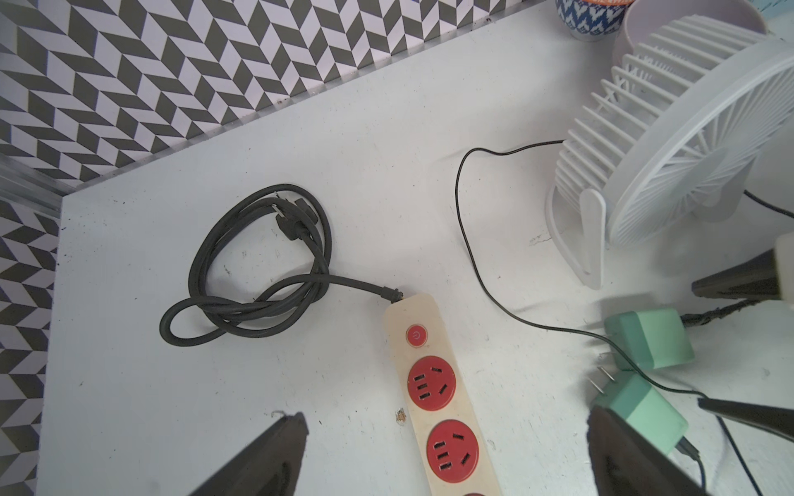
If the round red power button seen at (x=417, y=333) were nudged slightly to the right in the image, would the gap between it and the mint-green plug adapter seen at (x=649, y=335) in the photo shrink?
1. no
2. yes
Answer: 2. yes
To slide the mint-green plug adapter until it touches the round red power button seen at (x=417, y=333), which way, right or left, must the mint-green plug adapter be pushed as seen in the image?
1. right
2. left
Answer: 2. left
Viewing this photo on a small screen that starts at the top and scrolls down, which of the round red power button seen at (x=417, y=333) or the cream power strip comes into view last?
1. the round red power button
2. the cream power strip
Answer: 2. the cream power strip
